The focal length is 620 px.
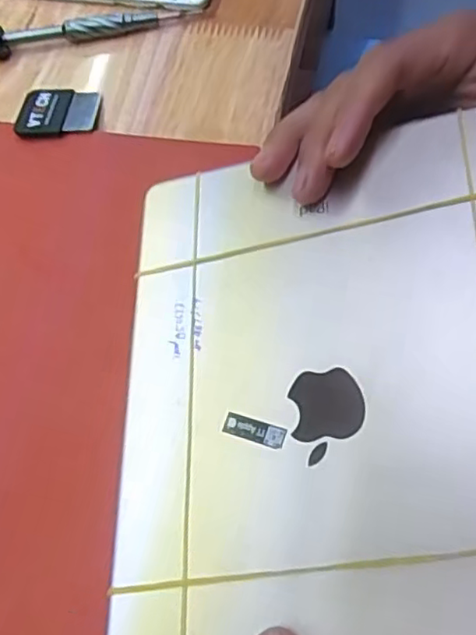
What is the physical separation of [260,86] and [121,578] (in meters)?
0.253

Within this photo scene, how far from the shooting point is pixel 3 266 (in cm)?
29.4

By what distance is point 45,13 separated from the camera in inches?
14.69

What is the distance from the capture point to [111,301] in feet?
0.907

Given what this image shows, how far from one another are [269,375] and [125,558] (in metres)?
0.085

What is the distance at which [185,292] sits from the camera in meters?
0.265

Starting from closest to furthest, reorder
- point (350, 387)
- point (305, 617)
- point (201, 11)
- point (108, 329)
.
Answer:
point (305, 617), point (350, 387), point (108, 329), point (201, 11)

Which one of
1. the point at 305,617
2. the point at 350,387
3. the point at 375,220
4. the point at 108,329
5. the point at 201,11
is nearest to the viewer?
the point at 305,617

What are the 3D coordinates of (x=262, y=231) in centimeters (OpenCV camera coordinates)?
(1.1, -3.7, 26.3)

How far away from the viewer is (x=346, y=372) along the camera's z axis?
0.738ft

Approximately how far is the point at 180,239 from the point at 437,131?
119 millimetres

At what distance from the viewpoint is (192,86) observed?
0.340 meters

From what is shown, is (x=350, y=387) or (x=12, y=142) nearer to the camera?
(x=350, y=387)

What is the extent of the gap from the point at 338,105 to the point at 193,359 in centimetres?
11.5

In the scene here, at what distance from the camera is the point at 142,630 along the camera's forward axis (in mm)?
215

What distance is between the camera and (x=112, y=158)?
1.037 ft

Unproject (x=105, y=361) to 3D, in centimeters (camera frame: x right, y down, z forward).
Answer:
(-5.6, 1.8, 26.5)

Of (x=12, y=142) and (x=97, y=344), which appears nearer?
(x=97, y=344)

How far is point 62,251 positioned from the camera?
0.294 m

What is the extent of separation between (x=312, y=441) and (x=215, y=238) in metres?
0.100

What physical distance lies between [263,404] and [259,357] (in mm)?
20

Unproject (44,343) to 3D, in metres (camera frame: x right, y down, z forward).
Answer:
(-0.084, 0.011, 0.272)

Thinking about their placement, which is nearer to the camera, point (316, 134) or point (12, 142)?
point (316, 134)
